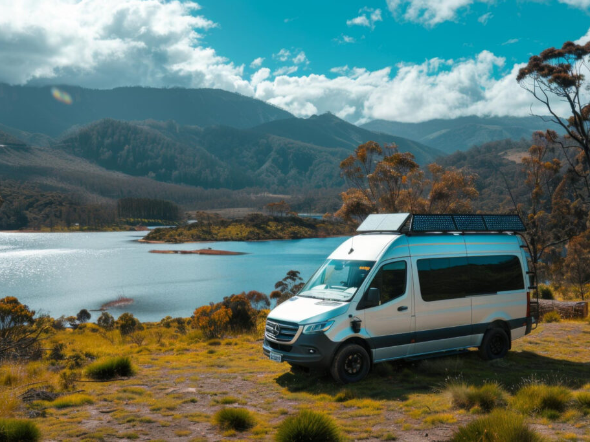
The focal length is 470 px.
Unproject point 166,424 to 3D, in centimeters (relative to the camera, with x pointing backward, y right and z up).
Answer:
(-614, -168, -267)

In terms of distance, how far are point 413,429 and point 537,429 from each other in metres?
1.37

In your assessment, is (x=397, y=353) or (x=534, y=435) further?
(x=397, y=353)

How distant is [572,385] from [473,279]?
8.35ft

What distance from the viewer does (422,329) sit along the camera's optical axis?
8.78 m

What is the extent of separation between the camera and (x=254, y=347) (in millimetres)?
13008

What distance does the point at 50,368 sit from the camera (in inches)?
403

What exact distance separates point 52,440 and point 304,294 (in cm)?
486

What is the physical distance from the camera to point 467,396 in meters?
6.43

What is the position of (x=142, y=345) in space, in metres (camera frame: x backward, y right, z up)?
(-14.81, -4.82, -3.95)

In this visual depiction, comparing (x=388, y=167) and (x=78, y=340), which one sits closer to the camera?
(x=78, y=340)

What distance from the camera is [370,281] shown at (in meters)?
8.31

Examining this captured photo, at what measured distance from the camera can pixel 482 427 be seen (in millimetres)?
4970

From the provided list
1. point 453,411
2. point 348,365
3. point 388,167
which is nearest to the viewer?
point 453,411

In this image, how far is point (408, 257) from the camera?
8.78 metres

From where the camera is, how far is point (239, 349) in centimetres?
1294

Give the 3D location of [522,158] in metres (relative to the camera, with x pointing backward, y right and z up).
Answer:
(-42.42, 20.31, 5.55)

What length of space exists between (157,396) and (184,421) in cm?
160

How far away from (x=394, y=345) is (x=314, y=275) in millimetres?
2033

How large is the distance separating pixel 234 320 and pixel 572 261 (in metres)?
36.0

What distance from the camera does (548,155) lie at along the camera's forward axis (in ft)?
210

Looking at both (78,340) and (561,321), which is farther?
(78,340)

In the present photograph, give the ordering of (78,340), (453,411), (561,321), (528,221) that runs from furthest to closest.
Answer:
(528,221) → (78,340) → (561,321) → (453,411)
